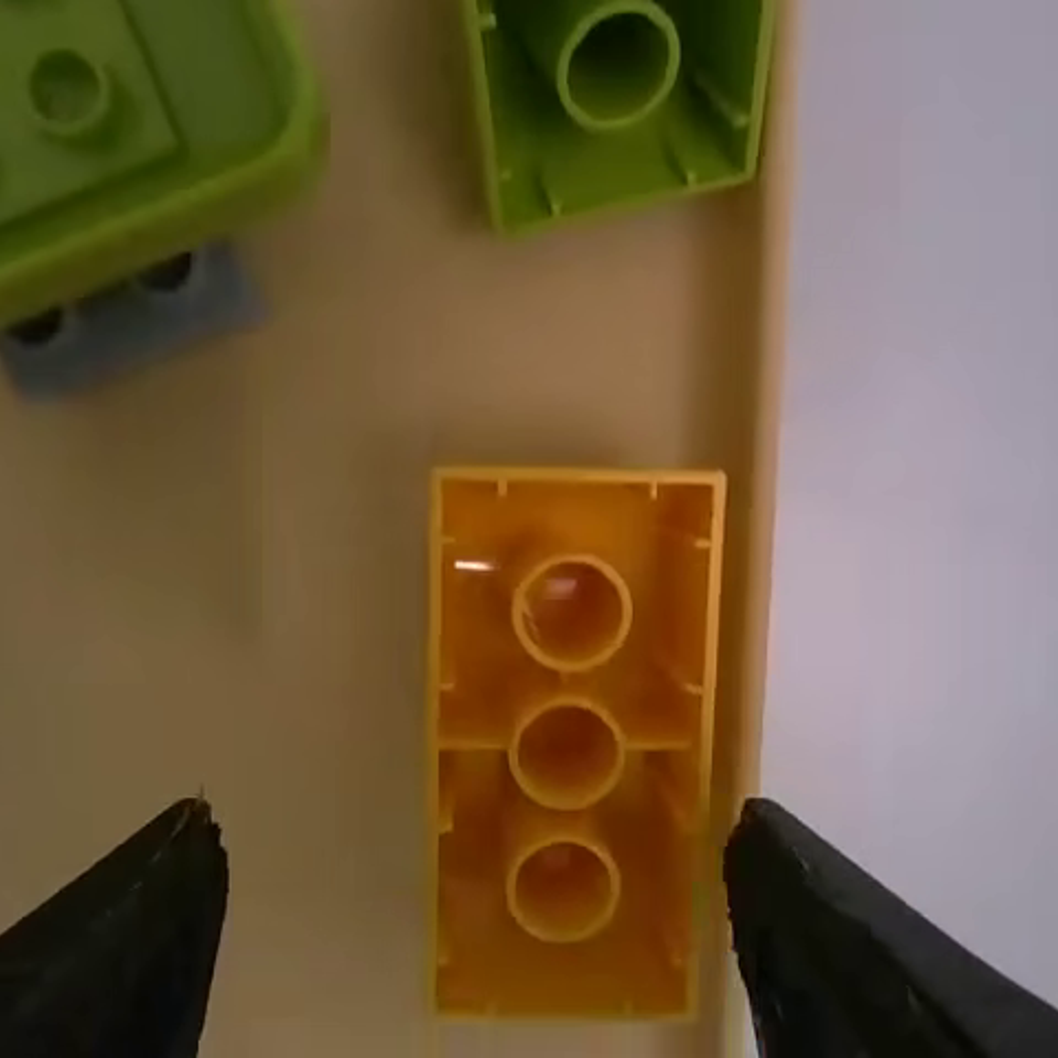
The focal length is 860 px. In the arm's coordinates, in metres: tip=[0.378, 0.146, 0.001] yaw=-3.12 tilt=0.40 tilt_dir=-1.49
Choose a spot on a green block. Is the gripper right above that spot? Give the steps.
Green block: at (627, 113)
Going straight down, the gripper lands at: (469, 832)
Offset right in the image ≈ 0.018 m
Offset up in the image ≈ 0.081 m
Image right, in the arm's axes = (cos(yaw), sin(yaw)) = (cos(-3.12), sin(-3.12)) = (-1.000, -0.022)
Image up, in the arm's axes = (-sin(yaw), cos(yaw)) = (0.022, -1.000)
Move = offset right × image right + offset up × image up = 0.018 × (-1.000, -0.022) + 0.081 × (0.022, -1.000) = (-0.016, -0.081) m
Target = tip + move = (0.378, 0.146) + (-0.016, -0.081) = (0.362, 0.065) m
Distance to move = √((-0.016)² + (-0.081)²) = 0.083 m
Lined up (within 0.02 m)? 0.083 ≥ 0.02, so no
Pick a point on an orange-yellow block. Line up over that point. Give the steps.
Orange-yellow block: at (567, 739)
Going straight down, the gripper lands at: (469, 832)
Offset right in the image ≈ 0.011 m
Offset up in the image ≈ 0.011 m
Image right, in the arm's axes = (cos(yaw), sin(yaw)) = (cos(-3.12), sin(-3.12)) = (-1.000, -0.022)
Image up, in the arm's axes = (-sin(yaw), cos(yaw)) = (0.022, -1.000)
Move = offset right × image right + offset up × image up = 0.011 × (-1.000, -0.022) + 0.011 × (0.022, -1.000) = (-0.011, -0.011) m
Target = tip + move = (0.378, 0.146) + (-0.011, -0.011) = (0.367, 0.135) m
Distance to move = √((-0.011)² + (-0.011)²) = 0.016 m
Lined up already (within 0.02 m)? 0.016 < 0.02, so yes
